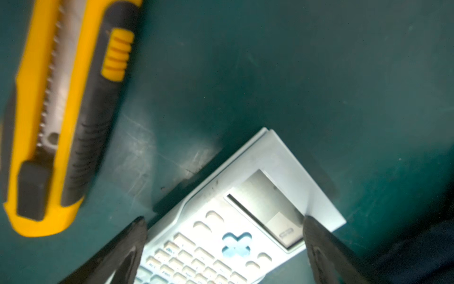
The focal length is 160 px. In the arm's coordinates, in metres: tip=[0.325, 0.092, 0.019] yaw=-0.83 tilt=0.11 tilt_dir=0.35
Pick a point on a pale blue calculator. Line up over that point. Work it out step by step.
Pale blue calculator: at (216, 248)
Spot straight below the gripper: (223, 228)
Gap right in the picture ≈ -0.005 m
Gap up in the picture ≈ -0.016 m
Picture right, in the arm's axes = (cos(yaw), sin(yaw)) = (cos(-0.83), sin(-0.83)) = (0.675, -0.738)
Picture up, in the arm's axes = (-sin(yaw), cos(yaw)) = (0.738, 0.675)
Move = gap right * picture right + gap up * picture up = -0.005 * (0.675, -0.738) + (-0.016) * (0.738, 0.675) = (-0.015, -0.007) m
Goal = tip + move = (0.325, 0.092) + (-0.015, -0.007) = (0.310, 0.085) m
Length of the move = sqrt((-0.015)^2 + (-0.007)^2) = 0.017 m
Already lined up (within 0.02 m)? 0.017 < 0.02, so yes
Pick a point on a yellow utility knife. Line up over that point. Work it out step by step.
Yellow utility knife: at (61, 110)
Spot straight below the gripper: (223, 228)
Gap right in the picture ≈ -0.074 m
Gap up in the picture ≈ 0.066 m
Picture right, in the arm's axes = (cos(yaw), sin(yaw)) = (cos(-0.83), sin(-0.83)) = (0.675, -0.738)
Picture up, in the arm's axes = (-sin(yaw), cos(yaw)) = (0.738, 0.675)
Move = gap right * picture right + gap up * picture up = -0.074 * (0.675, -0.738) + 0.066 * (0.738, 0.675) = (-0.001, 0.099) m
Goal = tip + move = (0.325, 0.092) + (-0.001, 0.099) = (0.324, 0.191) m
Length of the move = sqrt((-0.001)^2 + 0.099^2) = 0.099 m
Already lined up (within 0.02 m)? 0.099 >= 0.02, so no
